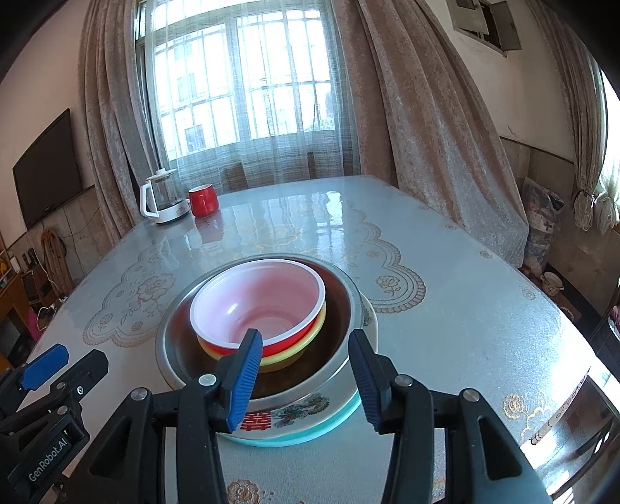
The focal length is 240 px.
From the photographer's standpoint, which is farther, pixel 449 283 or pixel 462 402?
pixel 449 283

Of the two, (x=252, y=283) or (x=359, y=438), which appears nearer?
(x=359, y=438)

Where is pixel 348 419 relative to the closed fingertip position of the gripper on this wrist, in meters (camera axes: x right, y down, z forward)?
(0.036, 0.090, 0.042)

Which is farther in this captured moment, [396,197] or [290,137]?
[290,137]

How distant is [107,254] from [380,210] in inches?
32.32

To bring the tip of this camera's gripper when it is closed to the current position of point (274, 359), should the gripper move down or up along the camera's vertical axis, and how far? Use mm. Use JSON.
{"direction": "down", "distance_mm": 25}

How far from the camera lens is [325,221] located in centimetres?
51.9

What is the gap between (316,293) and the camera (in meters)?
0.202

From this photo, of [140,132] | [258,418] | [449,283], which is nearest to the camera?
[258,418]

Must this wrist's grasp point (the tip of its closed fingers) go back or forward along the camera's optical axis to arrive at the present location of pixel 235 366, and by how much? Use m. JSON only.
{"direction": "back", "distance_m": 0.043}

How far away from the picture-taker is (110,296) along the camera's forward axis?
36.6 cm

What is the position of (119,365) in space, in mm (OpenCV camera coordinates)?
(-247, 125, 226)

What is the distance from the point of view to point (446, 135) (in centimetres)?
77.8

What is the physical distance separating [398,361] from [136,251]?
0.655 m

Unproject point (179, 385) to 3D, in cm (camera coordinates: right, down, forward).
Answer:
(-8.5, 7.8, 13.1)

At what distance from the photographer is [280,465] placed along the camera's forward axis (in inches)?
5.52

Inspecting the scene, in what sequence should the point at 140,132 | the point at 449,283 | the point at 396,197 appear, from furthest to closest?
the point at 140,132 > the point at 396,197 > the point at 449,283

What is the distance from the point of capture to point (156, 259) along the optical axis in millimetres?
471

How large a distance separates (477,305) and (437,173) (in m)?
0.816

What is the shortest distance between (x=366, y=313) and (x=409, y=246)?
0.247 metres

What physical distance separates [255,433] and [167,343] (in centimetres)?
10.3

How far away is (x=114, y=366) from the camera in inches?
8.79

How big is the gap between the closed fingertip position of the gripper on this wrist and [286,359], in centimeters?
4.6

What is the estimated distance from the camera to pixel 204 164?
3.419ft

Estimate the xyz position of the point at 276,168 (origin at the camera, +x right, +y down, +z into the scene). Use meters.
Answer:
(-0.139, -0.493, 1.071)

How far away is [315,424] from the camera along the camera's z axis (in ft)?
0.417

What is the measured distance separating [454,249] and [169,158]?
1.280m
